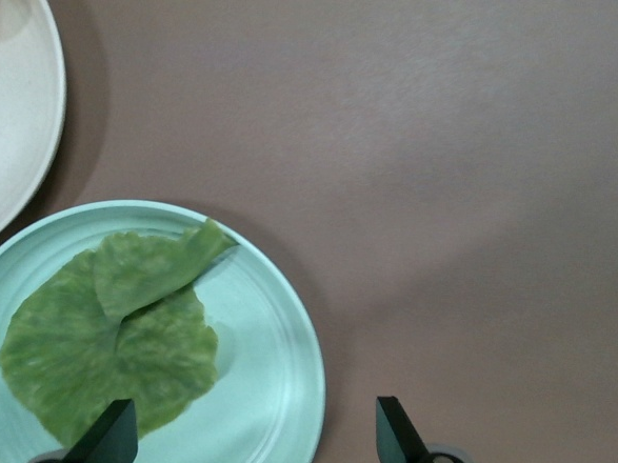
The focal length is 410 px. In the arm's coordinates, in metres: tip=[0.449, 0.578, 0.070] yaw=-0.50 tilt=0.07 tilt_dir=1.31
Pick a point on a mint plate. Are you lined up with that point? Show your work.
Mint plate: pixel (272, 369)
Going straight down, the gripper lands at: (264, 360)
Error right in the picture: about 0.004 m
Error up in the picture: about -0.006 m
Picture right, in the arm's axes = (cos(yaw), sin(yaw)) = (cos(-0.50), sin(-0.50)) = (0.878, -0.479)
Picture up, in the arm's axes = (-sin(yaw), cos(yaw)) = (0.479, 0.878)
Move = error right * picture right + error up * picture up = 0.004 * (0.878, -0.479) + (-0.006) * (0.479, 0.878) = (0.001, -0.007) m
Target = tip + move = (0.449, 0.578) + (0.001, -0.007) = (0.450, 0.571) m
Distance to move = sqrt(0.001^2 + (-0.007)^2) = 0.007 m
Lined up (within 0.02 m)? 0.007 < 0.02, so yes
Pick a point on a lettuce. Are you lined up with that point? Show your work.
Lettuce: pixel (113, 331)
Going straight down, the gripper lands at: (264, 360)
Error right in the picture: about -0.077 m
Error up in the picture: about 0.018 m
Picture right, in the arm's axes = (cos(yaw), sin(yaw)) = (cos(-0.50), sin(-0.50)) = (0.878, -0.479)
Picture up, in the arm's axes = (-sin(yaw), cos(yaw)) = (0.479, 0.878)
Move = error right * picture right + error up * picture up = -0.077 * (0.878, -0.479) + 0.018 * (0.479, 0.878) = (-0.059, 0.053) m
Target = tip + move = (0.449, 0.578) + (-0.059, 0.053) = (0.390, 0.631) m
Distance to move = sqrt((-0.059)^2 + 0.053^2) = 0.079 m
Lined up (within 0.02 m)? 0.079 >= 0.02, so no
